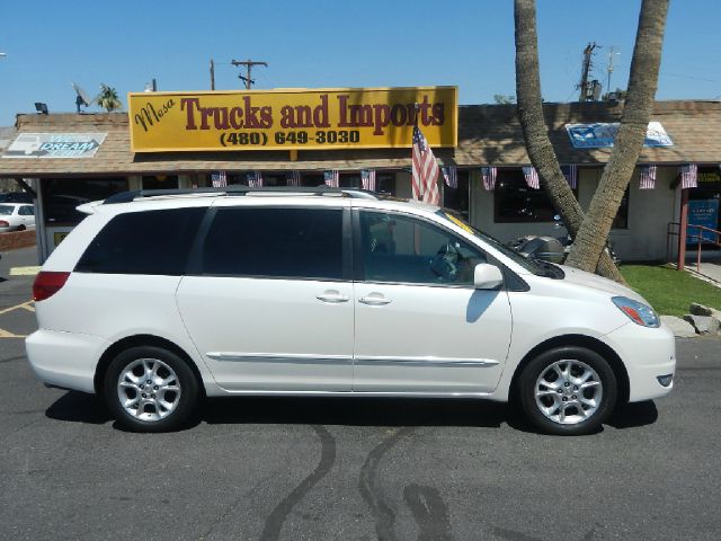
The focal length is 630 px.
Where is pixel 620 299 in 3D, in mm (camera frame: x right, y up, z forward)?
(1912, -212, 4637)

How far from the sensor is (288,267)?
4.61m

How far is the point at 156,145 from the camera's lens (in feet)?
46.6

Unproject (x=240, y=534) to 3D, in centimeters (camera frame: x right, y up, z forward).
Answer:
(-64, -140, 334)

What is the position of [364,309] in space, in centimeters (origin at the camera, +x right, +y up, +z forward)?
(3, -28, 446)

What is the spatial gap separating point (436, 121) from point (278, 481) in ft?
36.1

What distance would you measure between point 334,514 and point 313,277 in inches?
66.1

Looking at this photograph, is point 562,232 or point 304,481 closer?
point 304,481

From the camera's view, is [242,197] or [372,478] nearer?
[372,478]

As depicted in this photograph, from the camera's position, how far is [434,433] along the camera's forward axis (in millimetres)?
4730

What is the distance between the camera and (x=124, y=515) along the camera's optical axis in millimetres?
3553

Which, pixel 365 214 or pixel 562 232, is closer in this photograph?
pixel 365 214

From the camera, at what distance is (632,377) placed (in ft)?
14.9

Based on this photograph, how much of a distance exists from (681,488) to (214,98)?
12449mm

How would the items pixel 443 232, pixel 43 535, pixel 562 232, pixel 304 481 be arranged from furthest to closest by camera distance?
pixel 562 232 > pixel 443 232 > pixel 304 481 > pixel 43 535

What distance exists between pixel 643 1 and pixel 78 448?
9.24 meters

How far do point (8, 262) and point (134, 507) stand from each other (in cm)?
1599

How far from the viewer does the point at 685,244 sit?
1363 centimetres

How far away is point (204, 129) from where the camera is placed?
46.2 ft

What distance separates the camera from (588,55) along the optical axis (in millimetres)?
40500

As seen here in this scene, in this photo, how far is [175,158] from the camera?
14266 millimetres

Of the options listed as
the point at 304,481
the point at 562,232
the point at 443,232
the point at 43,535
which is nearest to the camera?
the point at 43,535

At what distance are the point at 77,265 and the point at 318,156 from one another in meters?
9.75
